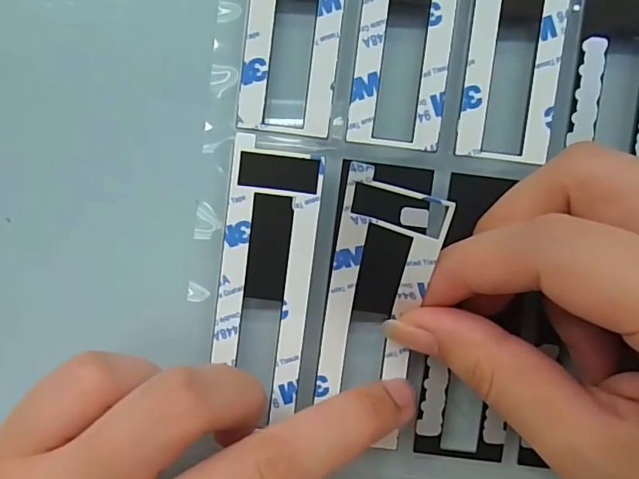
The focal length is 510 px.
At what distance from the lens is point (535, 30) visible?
14.9 cm

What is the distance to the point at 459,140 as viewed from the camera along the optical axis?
0.497 feet

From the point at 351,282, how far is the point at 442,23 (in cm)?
8.1

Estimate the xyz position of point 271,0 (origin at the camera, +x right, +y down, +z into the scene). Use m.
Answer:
(-0.014, -0.070, 0.148)

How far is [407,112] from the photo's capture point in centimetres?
15.1

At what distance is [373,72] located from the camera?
0.150 metres

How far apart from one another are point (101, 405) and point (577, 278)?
108 millimetres

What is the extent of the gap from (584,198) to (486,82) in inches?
1.94

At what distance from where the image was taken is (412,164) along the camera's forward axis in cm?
15.1

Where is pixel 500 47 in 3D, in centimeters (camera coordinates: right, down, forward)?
(5.4, -5.7, 15.0)

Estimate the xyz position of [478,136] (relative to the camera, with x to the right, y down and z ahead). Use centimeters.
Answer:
(4.8, -3.1, 15.1)

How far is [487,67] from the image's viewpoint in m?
0.150

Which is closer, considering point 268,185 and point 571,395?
point 571,395

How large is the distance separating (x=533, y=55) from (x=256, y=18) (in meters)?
0.082

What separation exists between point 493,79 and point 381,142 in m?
0.038

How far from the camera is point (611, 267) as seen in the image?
103 millimetres

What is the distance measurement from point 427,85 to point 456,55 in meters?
0.012

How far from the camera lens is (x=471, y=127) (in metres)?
0.151

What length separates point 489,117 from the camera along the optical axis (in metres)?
0.151

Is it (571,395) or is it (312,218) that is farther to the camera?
(312,218)

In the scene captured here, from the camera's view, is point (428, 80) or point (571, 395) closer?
point (571, 395)
